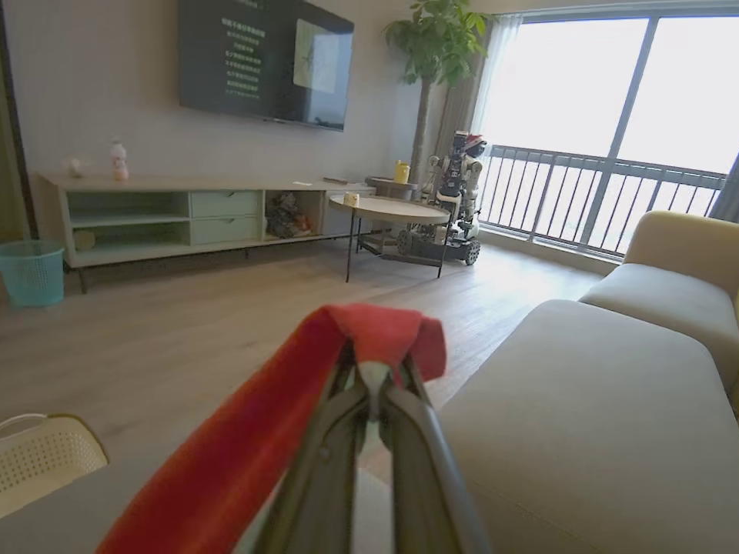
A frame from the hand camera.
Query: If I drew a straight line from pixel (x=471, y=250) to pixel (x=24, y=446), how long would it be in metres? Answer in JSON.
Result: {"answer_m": 2.60}
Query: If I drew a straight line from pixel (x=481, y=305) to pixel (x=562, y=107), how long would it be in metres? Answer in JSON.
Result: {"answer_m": 2.12}
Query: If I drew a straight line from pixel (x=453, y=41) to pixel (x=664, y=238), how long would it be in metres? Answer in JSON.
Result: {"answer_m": 1.85}
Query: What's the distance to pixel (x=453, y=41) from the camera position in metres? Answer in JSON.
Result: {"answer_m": 2.63}
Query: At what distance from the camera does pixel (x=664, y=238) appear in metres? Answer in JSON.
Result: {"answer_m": 2.17}
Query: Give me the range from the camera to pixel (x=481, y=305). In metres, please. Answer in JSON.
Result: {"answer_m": 2.15}
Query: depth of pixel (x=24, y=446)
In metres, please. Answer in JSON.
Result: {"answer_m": 0.81}
